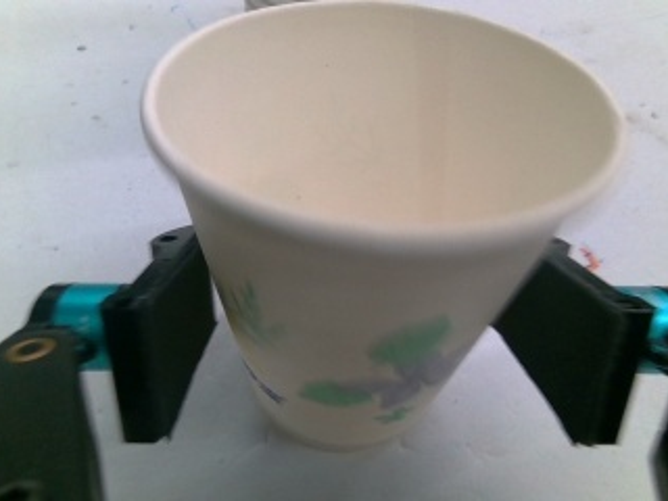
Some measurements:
**Question:** Is the spot at pixel (72, 195) nearer to the point the photo was taken from than the spot at pixel (345, 46)? Reply YES or NO.
**Answer:** NO

**Question:** How far are the spot at pixel (312, 94) and the cup located at (383, 209) from each other?
**Answer:** 31mm

**Question:** Which would the camera see as farther away: the spot at pixel (648, 94) or the cup located at (383, 209)?
**Answer:** the spot at pixel (648, 94)

**Question:** Say which is more distant from the camera: the spot at pixel (633, 57) or the spot at pixel (312, 94).
**Answer:** the spot at pixel (633, 57)

**Question:** How much distance separates the camera from the spot at pixel (251, 454)?
**Answer:** 113mm

**Question:** Say the depth of the spot at pixel (531, 343).
**Answer:** 91mm

**Question:** Now find how far the spot at pixel (345, 46) is from the spot at pixel (531, 343).
**Answer:** 71mm

**Question:** Estimate the true distance between the spot at pixel (648, 94) and the spot at pixel (251, 454).
**Answer:** 270mm

